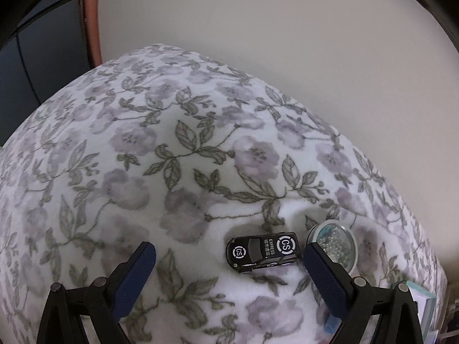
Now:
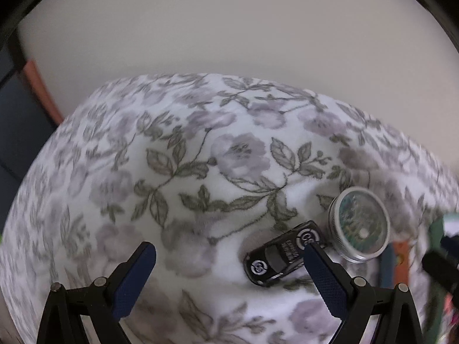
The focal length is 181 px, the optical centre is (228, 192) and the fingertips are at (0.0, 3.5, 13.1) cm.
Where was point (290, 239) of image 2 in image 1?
[272, 239]
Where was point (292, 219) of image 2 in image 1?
[279, 226]
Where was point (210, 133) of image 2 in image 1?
[238, 129]
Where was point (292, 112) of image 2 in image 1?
[312, 140]
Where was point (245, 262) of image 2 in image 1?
[229, 244]
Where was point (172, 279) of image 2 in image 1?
[162, 236]
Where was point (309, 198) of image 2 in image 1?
[298, 215]
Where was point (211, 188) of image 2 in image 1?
[222, 175]
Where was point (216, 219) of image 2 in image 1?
[218, 201]
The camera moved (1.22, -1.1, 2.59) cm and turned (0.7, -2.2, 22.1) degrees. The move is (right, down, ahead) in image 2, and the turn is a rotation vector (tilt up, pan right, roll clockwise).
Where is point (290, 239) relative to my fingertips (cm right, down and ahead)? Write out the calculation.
Match in image 1: (272, 239)
Lens distortion: too large to triangulate
Estimated depth ≈ 12.8 cm
Right of the camera ≈ 4.6 cm
Down from the camera ≈ 3.6 cm
From the fingertips = (right, down, depth) - fingertips = (4.6, 3.6, 12.8) - (0.0, 3.5, 13.1) = (4.6, 0.1, -0.3) cm
Is that point where the fingertips would close? maybe
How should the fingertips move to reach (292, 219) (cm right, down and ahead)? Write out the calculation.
Match in image 1: (279, 226)
Lens distortion: small
Without the rotation = (279, 226) rotated by (-0.7, 2.2, -22.1) degrees = (296, 205)
Shift in y = 205 - 219 = -14 px
Pixels from centre = 205 - 192 = 13 px
Depth = (focal length * move down - pixels from centre * move ahead) / shift = (181 * (-1.1) - 13 * 2.59) / (-14) = (-199.1 - 33.67) / (-14) = -232.77 / (-14) = 16.6 cm
Right of the camera ≈ 6.2 cm
Down from the camera ≈ 2.6 cm
From the fingertips = (right, down, depth) - fingertips = (6.2, 2.6, 16.6) - (0.0, 3.5, 13.1) = (6.2, -0.9, 3.5) cm
Is that point where the fingertips would close? no
